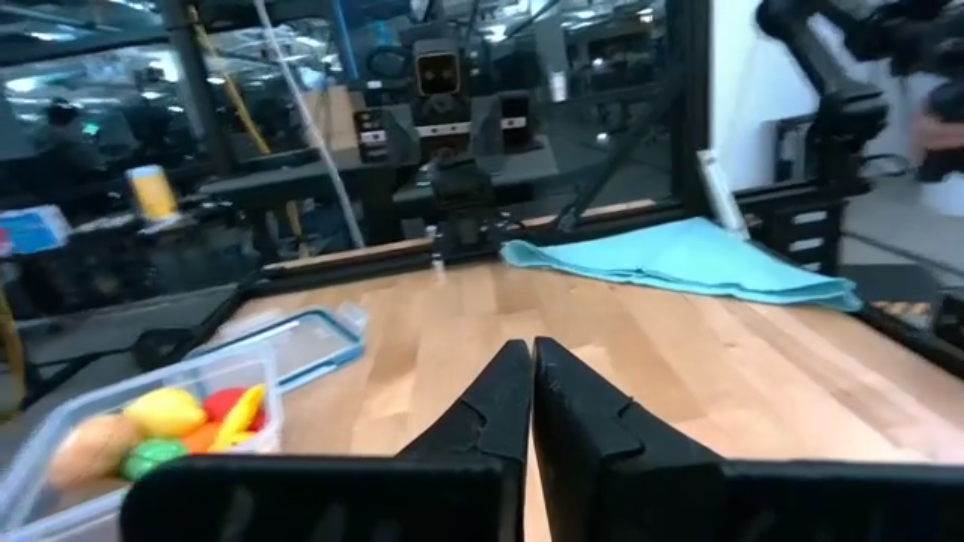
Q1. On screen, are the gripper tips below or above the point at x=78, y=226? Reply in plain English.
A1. In the picture, the gripper tips are below the point at x=78, y=226.

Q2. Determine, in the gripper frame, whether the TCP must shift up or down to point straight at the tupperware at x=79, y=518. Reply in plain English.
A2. To aim directly at the tupperware at x=79, y=518, the end effector must shift, in its own frame, down.

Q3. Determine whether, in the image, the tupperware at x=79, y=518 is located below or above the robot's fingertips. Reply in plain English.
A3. The tupperware at x=79, y=518 appears below the robot's fingertips in the image.

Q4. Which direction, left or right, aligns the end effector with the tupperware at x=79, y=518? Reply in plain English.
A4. The lateral correction needed for the tupperware at x=79, y=518 is to the left.

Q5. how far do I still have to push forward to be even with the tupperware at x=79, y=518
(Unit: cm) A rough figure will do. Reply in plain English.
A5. The along-axis distance from the fingertips to the tupperware at x=79, y=518 works out to 11 cm.

